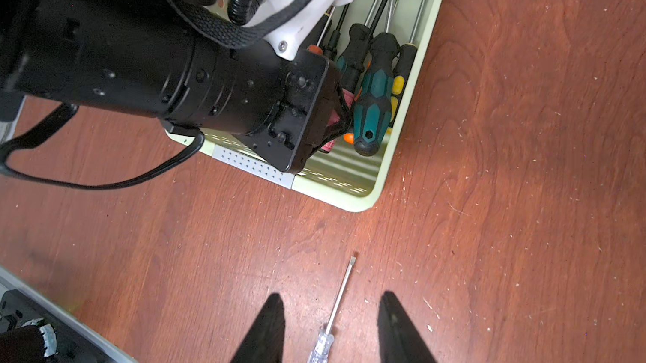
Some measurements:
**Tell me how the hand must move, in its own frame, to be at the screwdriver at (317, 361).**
left by 0.8 inches, down by 7.9 inches, forward by 3.8 inches

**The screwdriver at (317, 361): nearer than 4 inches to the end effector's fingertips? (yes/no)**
no

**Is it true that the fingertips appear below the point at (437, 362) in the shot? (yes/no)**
no

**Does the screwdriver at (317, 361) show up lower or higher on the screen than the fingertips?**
lower

